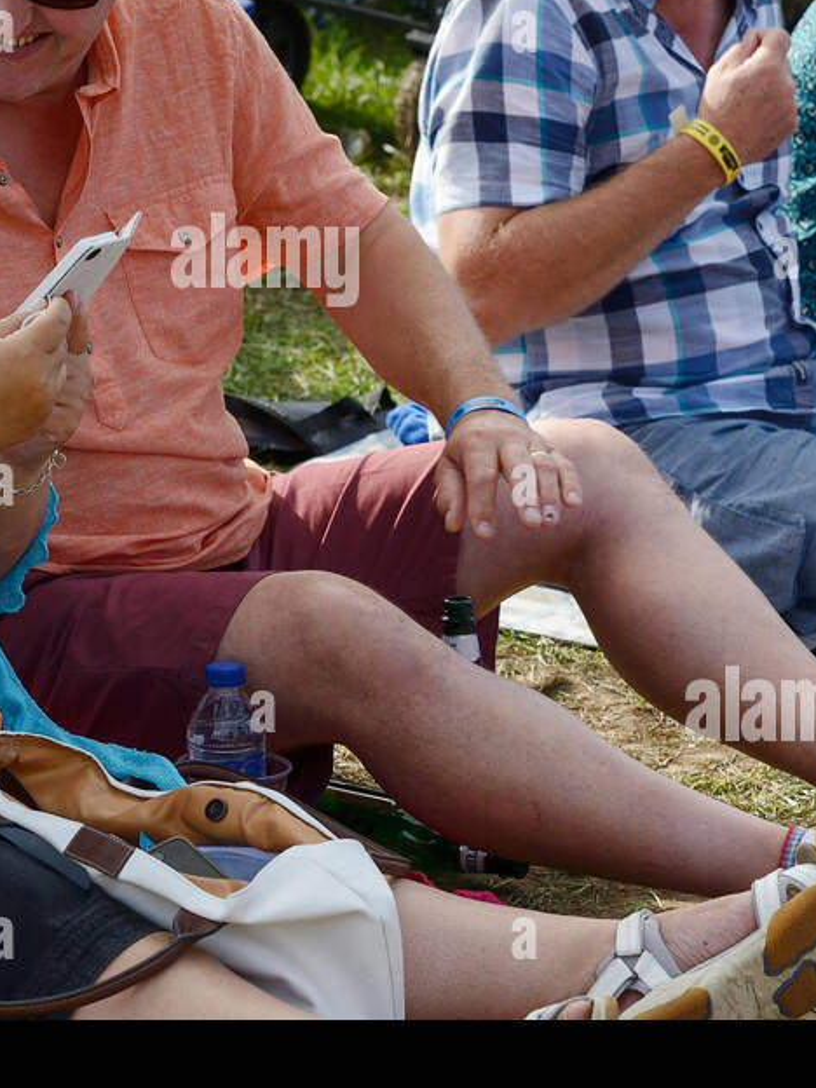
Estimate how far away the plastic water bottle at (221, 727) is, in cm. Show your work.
Opposite edges: (225, 660), (225, 769)
Actual span ≈ 12.6 cm
Span in pixels = 769 - 660 = 109 px
Focal length ≈ 2560 px
Depth = focal length × actual span / span in pixels = 2560 × 12.6 / 109 = 295.9 cm
